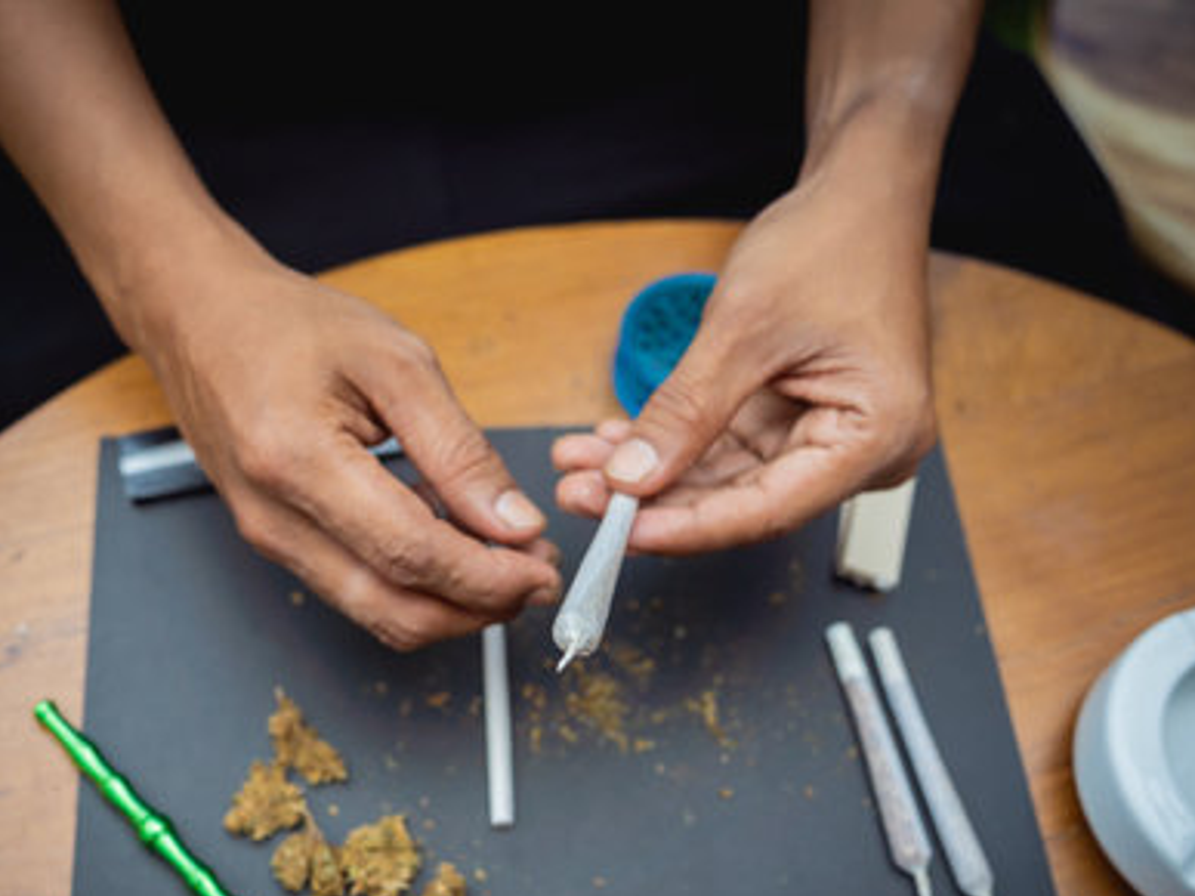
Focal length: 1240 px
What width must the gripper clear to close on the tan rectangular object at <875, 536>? 22 millimetres.
